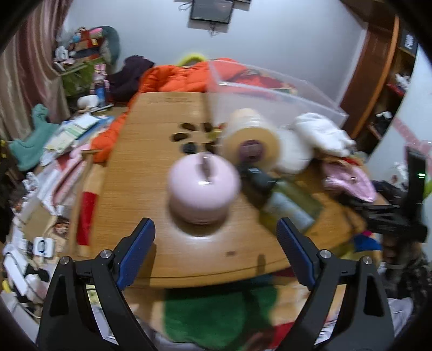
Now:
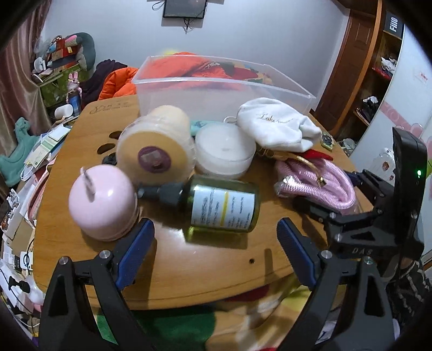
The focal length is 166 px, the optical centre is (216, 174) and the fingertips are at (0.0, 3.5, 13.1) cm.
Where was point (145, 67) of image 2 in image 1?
[215, 69]
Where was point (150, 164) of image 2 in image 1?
[246, 155]
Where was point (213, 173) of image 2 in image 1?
[283, 167]
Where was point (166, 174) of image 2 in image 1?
[256, 164]
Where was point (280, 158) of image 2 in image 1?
[327, 160]
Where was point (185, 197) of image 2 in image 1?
[272, 185]
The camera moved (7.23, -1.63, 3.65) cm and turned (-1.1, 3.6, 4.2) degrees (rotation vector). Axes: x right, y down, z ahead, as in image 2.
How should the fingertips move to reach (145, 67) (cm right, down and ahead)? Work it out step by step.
Same point in image 1: (215, 69)
Lens distortion: too large to triangulate
Depth ~ 19.7 cm
Right of the camera ~ -10.7 cm
Down from the camera ~ -16.3 cm
From the fingertips = (right, down, depth) - fingertips = (-10.7, -16.3, 19.7) - (0.0, 3.5, 13.1) = (-10.7, -19.8, 6.6) cm
Would closing now pinch that exact spot? no
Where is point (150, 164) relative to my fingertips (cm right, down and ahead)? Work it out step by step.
Same point in image 1: (246, 155)
Lens distortion: small
With the camera's turn undone = (246, 155) rotated by (1.1, -3.6, -4.2) degrees = (234, 150)
Disparity in x = 234 - 150 = 84 px
Pixels from centre = 234 - 216 = 18 px
Depth = (focal length * move right - pixels from centre * move ahead) / disparity = (166 * 7.23 - 18 * 3.65) / 84 = (1200.18 - 65.7) / 84 = 1134.48 / 84 = 13.5 cm
Right of the camera ~ -5.6 cm
Down from the camera ~ -0.8 cm
From the fingertips = (right, down, depth) - fingertips = (-5.6, -0.8, 13.5) - (0.0, 3.5, 13.1) = (-5.6, -4.3, 0.4) cm
Would closing now pinch that exact spot? no
